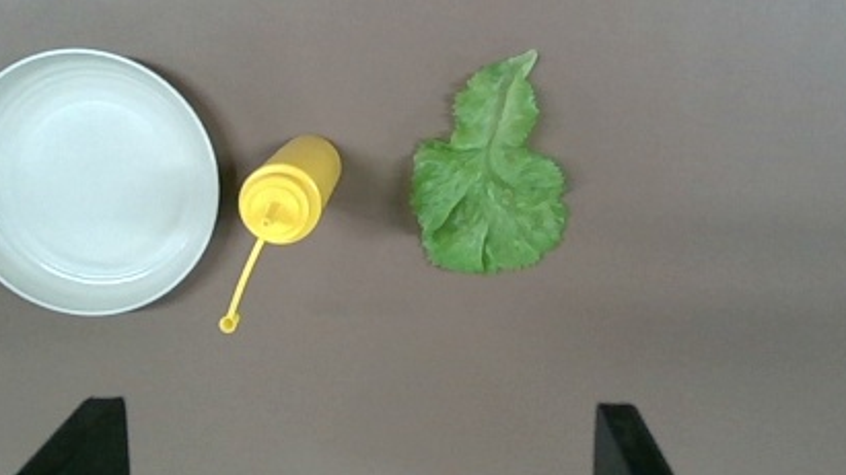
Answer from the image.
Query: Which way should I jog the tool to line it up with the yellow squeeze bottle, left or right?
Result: left
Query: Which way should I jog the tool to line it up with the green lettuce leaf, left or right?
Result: right
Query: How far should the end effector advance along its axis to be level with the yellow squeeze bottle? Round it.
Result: 11 inches
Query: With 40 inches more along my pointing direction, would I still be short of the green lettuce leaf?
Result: no
